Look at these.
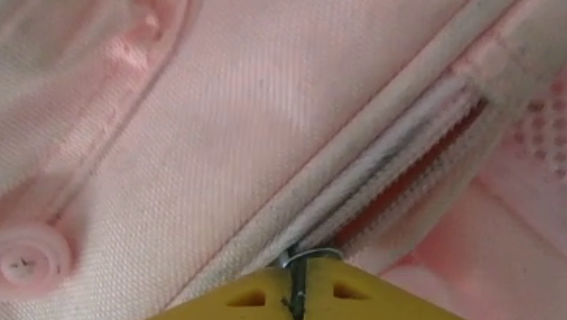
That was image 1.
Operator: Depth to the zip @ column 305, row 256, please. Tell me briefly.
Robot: Estimated at 94 mm.
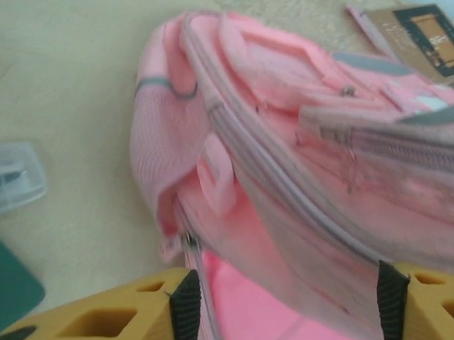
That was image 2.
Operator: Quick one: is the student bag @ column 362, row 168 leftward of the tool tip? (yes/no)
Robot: no
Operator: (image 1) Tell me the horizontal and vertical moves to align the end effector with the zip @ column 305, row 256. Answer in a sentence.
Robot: Adjust 0 mm to the right and 4 mm up.
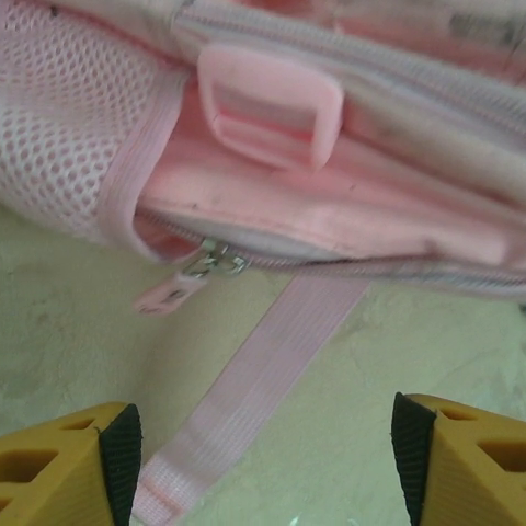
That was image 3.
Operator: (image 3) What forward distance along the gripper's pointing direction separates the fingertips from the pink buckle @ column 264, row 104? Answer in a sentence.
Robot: That'd be 34 mm.
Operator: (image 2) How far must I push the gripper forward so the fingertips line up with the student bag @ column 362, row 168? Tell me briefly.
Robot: Approx. 71 mm.
